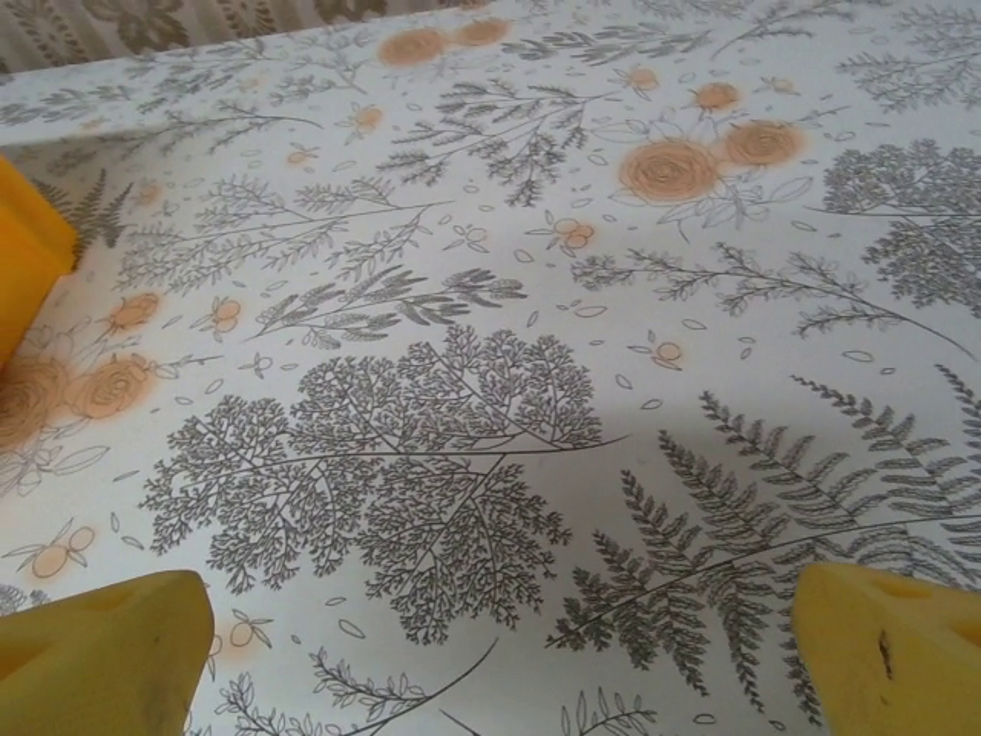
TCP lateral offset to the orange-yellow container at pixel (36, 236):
left 0.198 meters
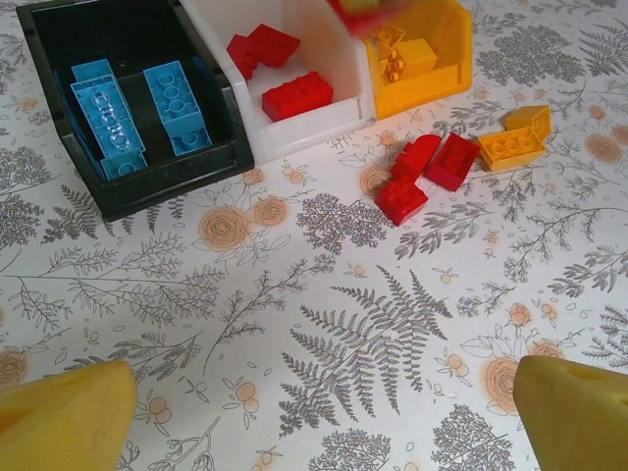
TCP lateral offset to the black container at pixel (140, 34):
left 0.166 meters
